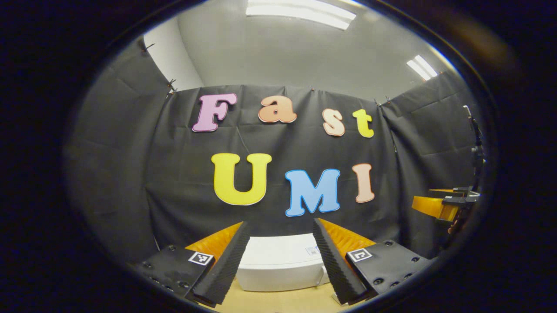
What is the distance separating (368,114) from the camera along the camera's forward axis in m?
1.028

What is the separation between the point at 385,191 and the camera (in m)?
0.811

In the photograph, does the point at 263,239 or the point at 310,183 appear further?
the point at 310,183

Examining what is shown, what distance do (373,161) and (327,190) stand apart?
0.481 metres

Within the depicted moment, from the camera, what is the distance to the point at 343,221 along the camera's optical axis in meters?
0.759

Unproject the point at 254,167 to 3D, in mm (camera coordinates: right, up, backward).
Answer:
(-132, -57, -780)

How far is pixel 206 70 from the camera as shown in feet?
5.917

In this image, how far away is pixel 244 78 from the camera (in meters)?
2.121

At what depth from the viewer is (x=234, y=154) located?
79.1 centimetres

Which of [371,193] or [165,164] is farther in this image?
[371,193]

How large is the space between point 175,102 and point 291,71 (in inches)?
76.46

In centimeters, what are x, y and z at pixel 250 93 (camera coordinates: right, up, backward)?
(-21.0, 56.8, -93.7)

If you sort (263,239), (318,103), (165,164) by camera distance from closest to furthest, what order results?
(263,239), (165,164), (318,103)

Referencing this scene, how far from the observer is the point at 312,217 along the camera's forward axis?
0.757 metres

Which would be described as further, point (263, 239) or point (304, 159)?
point (304, 159)

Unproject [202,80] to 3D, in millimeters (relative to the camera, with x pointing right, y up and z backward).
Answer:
(-1502, 1780, -2043)

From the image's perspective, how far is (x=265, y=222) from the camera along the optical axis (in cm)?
72.2

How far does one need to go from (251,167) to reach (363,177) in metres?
0.769

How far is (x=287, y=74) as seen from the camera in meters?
2.001

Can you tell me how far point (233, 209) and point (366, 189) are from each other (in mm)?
885

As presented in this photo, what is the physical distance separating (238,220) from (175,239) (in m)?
0.541

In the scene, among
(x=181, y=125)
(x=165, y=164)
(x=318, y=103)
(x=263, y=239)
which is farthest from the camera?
(x=318, y=103)

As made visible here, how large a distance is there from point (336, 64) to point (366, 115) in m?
1.447
